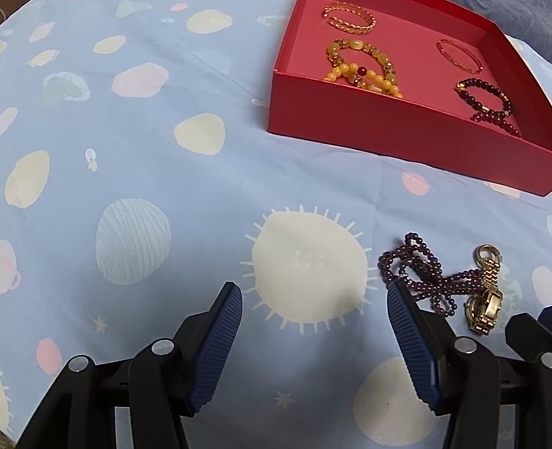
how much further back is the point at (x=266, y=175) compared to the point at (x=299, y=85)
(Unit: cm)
2.6 cm
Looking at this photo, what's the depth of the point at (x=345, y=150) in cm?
18.6 cm
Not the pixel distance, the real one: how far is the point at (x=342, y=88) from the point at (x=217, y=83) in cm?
10.3 cm
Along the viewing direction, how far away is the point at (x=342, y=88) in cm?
14.6 cm
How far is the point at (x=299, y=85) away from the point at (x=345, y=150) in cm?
5.5 cm
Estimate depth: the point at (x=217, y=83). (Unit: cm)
20.6 cm
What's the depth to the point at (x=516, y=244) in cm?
16.8 cm
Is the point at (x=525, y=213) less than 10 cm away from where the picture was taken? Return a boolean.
False
